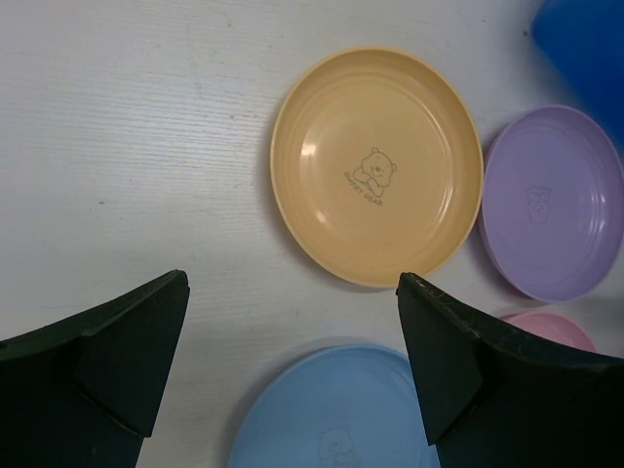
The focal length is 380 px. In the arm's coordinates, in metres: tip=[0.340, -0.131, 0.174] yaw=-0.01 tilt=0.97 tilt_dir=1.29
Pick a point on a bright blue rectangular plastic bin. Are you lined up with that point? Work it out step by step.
Bright blue rectangular plastic bin: at (579, 33)
Spot straight below the gripper: (225, 265)
Error right in the picture ≈ 0.323 m
Error up in the picture ≈ 0.218 m
Picture right, in the arm's axes = (cos(yaw), sin(yaw)) = (cos(-0.01), sin(-0.01)) = (1.000, -0.010)
Picture up, in the arm's axes = (-sin(yaw), cos(yaw)) = (0.010, 1.000)
Move = error right × picture right + error up × picture up = 0.323 × (1.000, -0.010) + 0.218 × (0.010, 1.000) = (0.325, 0.215) m
Target = tip + move = (0.340, -0.131) + (0.325, 0.215) = (0.665, 0.084) m
Distance to move = √(0.325² + 0.215²) = 0.390 m
Lined up (within 0.02 m)? 0.390 ≥ 0.02, so no
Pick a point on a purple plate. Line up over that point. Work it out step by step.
Purple plate: at (553, 192)
Spot straight below the gripper: (225, 265)
Error right in the picture ≈ 0.344 m
Error up in the picture ≈ 0.073 m
Picture right, in the arm's axes = (cos(yaw), sin(yaw)) = (cos(-0.01), sin(-0.01)) = (1.000, -0.010)
Picture up, in the arm's axes = (-sin(yaw), cos(yaw)) = (0.010, 1.000)
Move = error right × picture right + error up × picture up = 0.344 × (1.000, -0.010) + 0.073 × (0.010, 1.000) = (0.345, 0.070) m
Target = tip + move = (0.340, -0.131) + (0.345, 0.070) = (0.685, -0.061) m
Distance to move = √(0.345² + 0.070²) = 0.352 m
Already lined up (within 0.02 m)? 0.352 ≥ 0.02, so no
